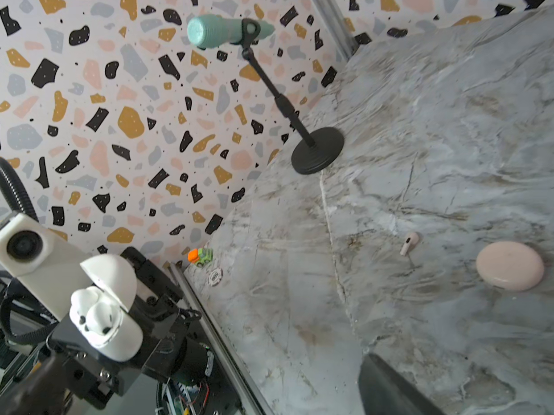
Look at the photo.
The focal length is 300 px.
Of the spot at pixel [343, 231] and the spot at pixel [192, 84], which lies nearer to the camera?
(a) the spot at pixel [343, 231]
(b) the spot at pixel [192, 84]
(a)
The spot at pixel [516, 34] from the spot at pixel [343, 231], distance?
(a) 11.2 inches
(b) 15.7 inches
(b)
Is the spot at pixel [337, 118] out past 40 inches from the camera?
(a) Yes
(b) No
(b)
From this vantage point, how far off is the spot at pixel [92, 131]?
(a) 42.9 inches
(b) 23.1 inches
(c) 12.4 inches
(b)
Estimate the camera's range to the spot at pixel [516, 34].
(a) 10.8 inches
(b) 93.2 inches
(c) 22.2 inches
(d) 45.4 inches
(c)
So how far away from us is the spot at pixel [337, 206] in this picture?
(a) 21.9 inches
(b) 11.1 inches
(a)
Distance from camera to the spot at pixel [499, 105]: does it exceed 10 inches?
(a) Yes
(b) No
(a)
